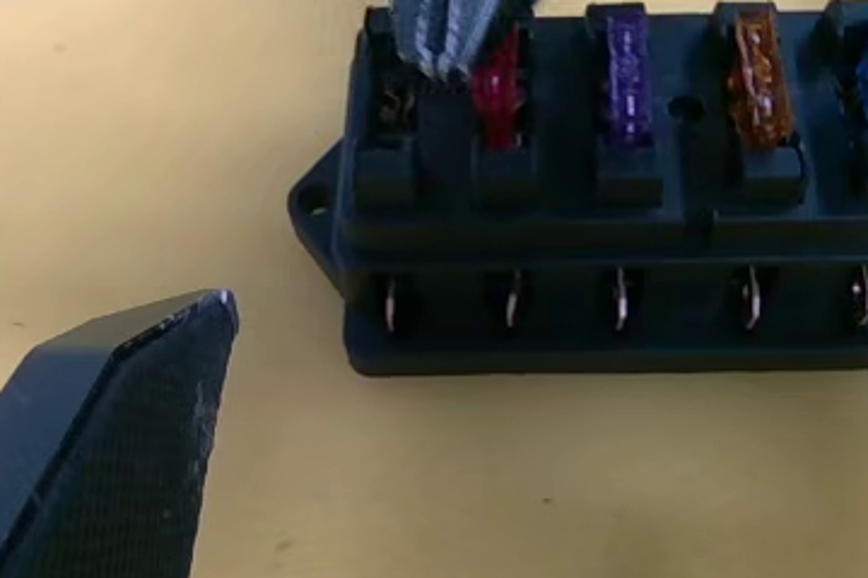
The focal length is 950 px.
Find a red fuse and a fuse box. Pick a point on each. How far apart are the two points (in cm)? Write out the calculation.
Red fuse: at (760, 85), depth: about 12.2 cm
Fuse box: at (647, 193), depth: about 12.0 cm
Offset in the image plane: about 2.1 cm
Depth offset = 12.2 - 12.0 = 0.2 cm
Straight-line distance = sqrt(offset in the image plane^2 + depth offset^2) = sqrt(2.1^2 + 0.2^2) = 2.1 cm
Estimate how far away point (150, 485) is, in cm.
7.8
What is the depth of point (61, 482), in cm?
6.4
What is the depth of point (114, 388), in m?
0.072
